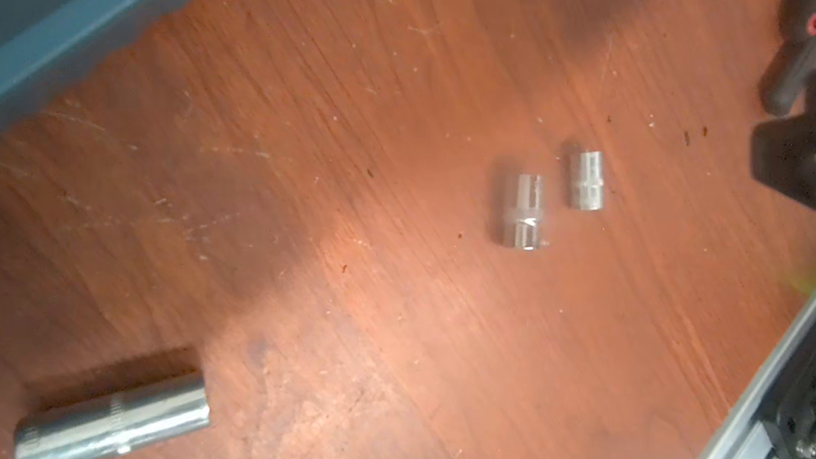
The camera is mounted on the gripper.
What's the actual width across the long socket? Tell me briefly. -> The long socket measures 1.6 cm across.
what is distance of the long socket to the camera
Tell me briefly. -> In camera coordinates, the long socket has a depth of 13.5 cm.
